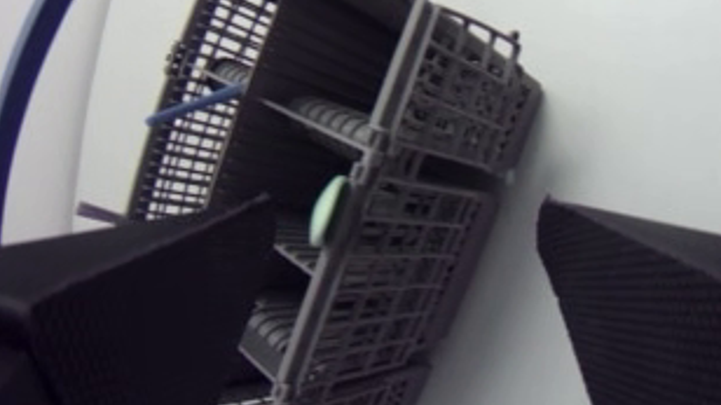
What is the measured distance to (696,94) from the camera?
203mm

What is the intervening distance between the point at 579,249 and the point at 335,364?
13.7 centimetres

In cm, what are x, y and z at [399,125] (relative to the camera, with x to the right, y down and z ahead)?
(1.3, -2.5, 17.1)

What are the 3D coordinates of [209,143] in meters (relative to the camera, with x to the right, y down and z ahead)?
(-0.087, -0.031, 0.295)

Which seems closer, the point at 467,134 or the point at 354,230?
the point at 354,230

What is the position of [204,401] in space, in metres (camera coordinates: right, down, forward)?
(-0.027, 0.036, 0.086)

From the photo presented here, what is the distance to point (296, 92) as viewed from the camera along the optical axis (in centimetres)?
23.2

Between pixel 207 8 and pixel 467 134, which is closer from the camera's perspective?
pixel 467 134

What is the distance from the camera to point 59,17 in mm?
144

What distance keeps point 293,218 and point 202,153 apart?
0.082 meters

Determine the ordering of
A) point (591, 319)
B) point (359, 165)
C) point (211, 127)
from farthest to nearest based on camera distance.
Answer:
point (211, 127) > point (359, 165) > point (591, 319)

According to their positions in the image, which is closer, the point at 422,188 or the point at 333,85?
the point at 422,188

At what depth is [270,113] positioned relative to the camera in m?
0.228

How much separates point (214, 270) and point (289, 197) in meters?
0.169

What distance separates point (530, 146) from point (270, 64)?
5.27 inches

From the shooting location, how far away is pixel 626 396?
7.5cm

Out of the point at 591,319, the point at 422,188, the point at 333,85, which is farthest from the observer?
the point at 333,85

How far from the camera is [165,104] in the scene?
0.266 metres

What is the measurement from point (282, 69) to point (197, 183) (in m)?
0.110

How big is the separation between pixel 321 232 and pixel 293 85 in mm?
90

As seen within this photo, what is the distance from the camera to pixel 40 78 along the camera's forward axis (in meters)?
0.601

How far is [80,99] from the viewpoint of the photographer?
2.131 ft

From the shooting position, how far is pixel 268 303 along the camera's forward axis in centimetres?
25.4
